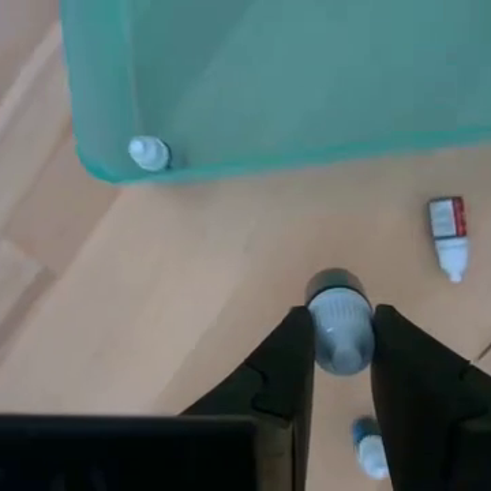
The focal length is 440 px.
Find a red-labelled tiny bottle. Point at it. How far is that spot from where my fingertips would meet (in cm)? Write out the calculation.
Where the fingertips would meet: at (327, 327), depth: about 11.0 cm
Red-labelled tiny bottle: at (448, 206), depth: about 24.8 cm
Forward = object depth - fingertip depth = 24.8 - 11.0 = 13.8 cm
Right of the fingertips: about 8.1 cm
Down from the fingertips: about -4.4 cm
Total distance = sqrt(forward^2 + right^2 + down^2) = sqrt(13.8^2 + 8.1^2 + (-4.4)^2) = 16.6 cm
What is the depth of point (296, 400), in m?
0.065
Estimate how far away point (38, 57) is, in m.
0.267
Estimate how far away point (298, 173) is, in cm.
26.6
